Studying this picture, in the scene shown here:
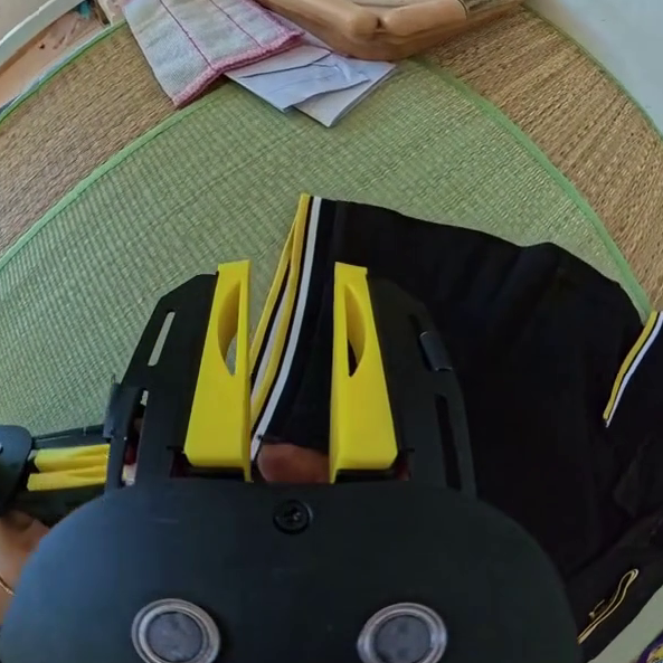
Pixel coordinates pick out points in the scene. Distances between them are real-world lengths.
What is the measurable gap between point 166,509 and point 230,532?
1.2cm

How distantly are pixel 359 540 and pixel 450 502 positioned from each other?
0.02 m

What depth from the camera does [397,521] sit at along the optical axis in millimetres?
52

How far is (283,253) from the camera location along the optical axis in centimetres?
16.2

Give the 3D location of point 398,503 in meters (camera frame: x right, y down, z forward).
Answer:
(0.013, 0.032, 0.054)

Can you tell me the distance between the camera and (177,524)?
0.150 feet

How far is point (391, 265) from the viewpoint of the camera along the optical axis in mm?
159

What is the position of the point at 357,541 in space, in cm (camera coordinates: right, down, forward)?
(0.5, 3.6, 4.9)

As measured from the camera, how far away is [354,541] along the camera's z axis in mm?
49

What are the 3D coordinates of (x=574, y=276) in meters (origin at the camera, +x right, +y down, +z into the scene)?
(0.141, -0.025, 0.151)

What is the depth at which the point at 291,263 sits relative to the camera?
0.16m

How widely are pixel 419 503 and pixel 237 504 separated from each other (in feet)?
0.11

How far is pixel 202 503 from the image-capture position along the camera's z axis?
4.9cm

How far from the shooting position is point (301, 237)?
0.523 feet

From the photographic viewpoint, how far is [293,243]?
160 millimetres
